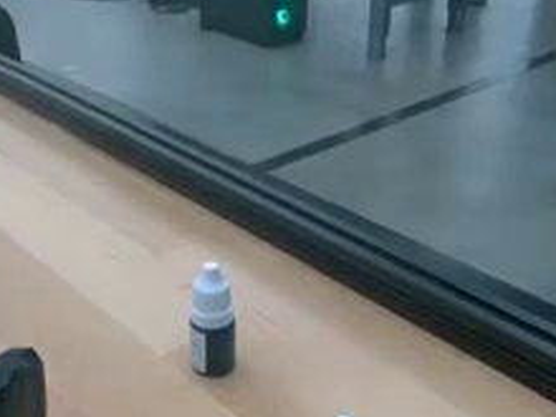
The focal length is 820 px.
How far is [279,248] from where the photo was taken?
1.362ft

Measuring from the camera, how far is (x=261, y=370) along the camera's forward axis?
329 millimetres

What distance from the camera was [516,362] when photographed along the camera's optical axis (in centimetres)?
32.8

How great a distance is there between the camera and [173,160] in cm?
47.6

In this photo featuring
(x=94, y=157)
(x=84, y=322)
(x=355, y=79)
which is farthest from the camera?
(x=355, y=79)

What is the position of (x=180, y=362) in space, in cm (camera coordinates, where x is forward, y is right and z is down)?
(33.3, -4.0, 6.4)

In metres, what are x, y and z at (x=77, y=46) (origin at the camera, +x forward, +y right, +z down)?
(2.853, -0.696, -0.553)

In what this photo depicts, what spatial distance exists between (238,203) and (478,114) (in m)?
1.990

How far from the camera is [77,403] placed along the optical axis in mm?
310

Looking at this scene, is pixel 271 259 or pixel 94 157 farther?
pixel 94 157

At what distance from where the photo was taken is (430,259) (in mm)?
384

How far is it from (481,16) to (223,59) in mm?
1013

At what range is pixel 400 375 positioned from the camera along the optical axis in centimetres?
32.7

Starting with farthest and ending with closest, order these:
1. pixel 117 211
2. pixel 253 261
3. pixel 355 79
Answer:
pixel 355 79 → pixel 117 211 → pixel 253 261

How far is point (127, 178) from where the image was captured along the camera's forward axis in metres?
0.489

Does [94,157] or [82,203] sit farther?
[94,157]

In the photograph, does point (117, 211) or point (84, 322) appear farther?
point (117, 211)

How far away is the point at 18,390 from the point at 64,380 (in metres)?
0.239

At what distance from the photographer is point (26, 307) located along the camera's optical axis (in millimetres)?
368

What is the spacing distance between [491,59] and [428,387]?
8.186ft

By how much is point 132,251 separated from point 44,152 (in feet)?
0.479

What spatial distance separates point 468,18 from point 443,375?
2.925 metres

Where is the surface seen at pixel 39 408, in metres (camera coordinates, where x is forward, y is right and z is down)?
(0.103, -0.031, 0.026)
